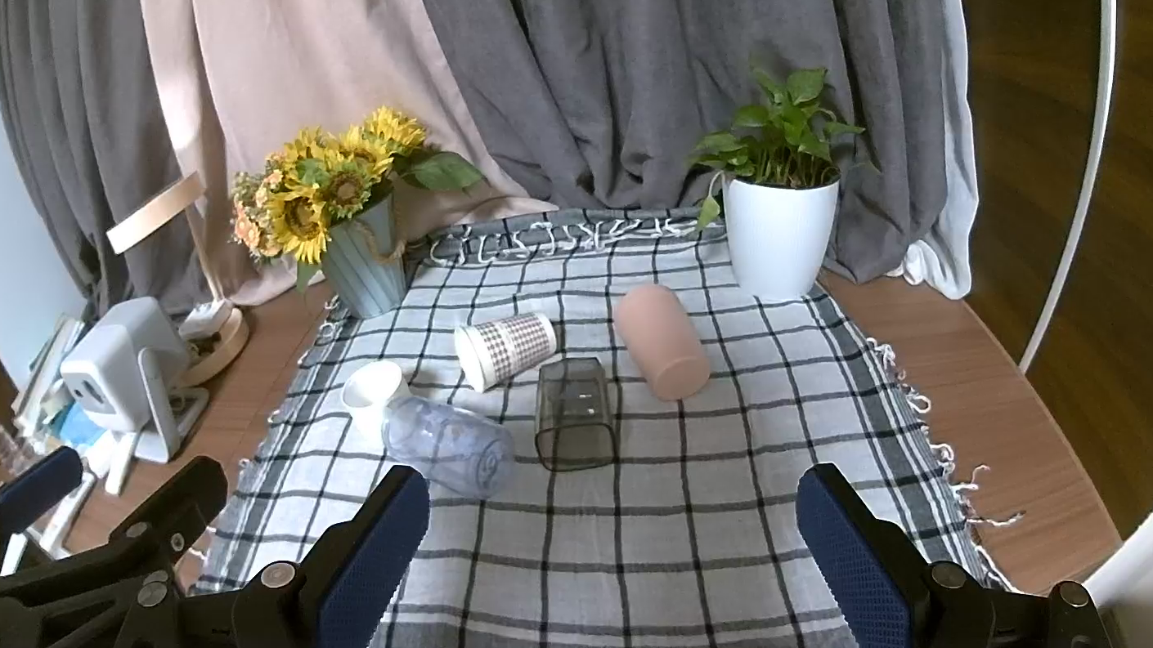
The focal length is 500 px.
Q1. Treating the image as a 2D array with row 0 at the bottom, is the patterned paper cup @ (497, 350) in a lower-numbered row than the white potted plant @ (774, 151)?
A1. Yes.

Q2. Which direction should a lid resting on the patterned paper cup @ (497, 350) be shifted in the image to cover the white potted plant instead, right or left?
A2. Right.

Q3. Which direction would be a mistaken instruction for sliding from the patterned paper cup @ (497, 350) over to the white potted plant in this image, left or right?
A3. Left.

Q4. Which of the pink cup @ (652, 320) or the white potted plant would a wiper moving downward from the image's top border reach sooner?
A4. The white potted plant.

